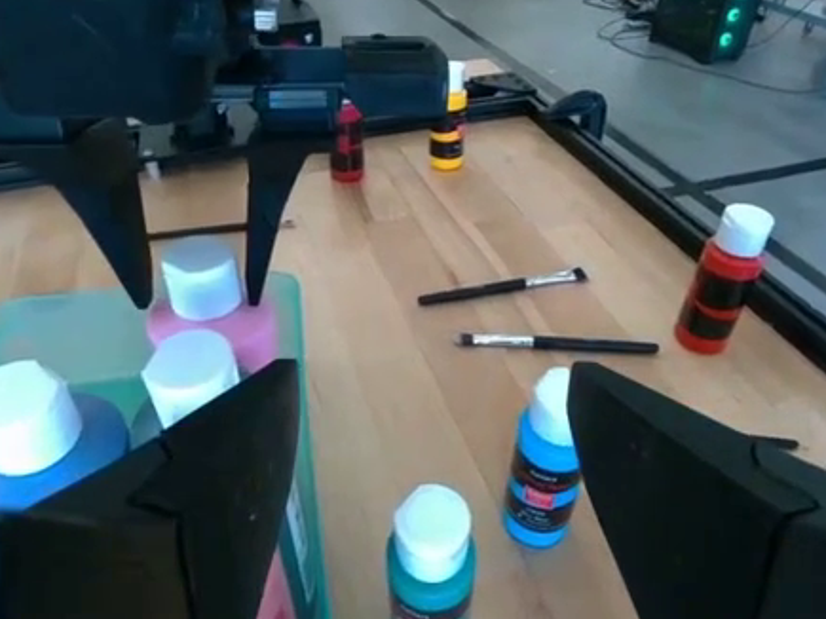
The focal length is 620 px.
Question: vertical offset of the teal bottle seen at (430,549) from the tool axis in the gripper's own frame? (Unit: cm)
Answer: 10 cm down

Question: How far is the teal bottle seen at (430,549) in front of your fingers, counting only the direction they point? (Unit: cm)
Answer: 7 cm

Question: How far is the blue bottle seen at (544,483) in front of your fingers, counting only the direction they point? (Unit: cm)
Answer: 13 cm

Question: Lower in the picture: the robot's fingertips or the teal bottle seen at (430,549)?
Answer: the teal bottle seen at (430,549)

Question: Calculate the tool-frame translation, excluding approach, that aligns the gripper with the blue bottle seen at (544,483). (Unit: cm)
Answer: 6 cm right and 12 cm down

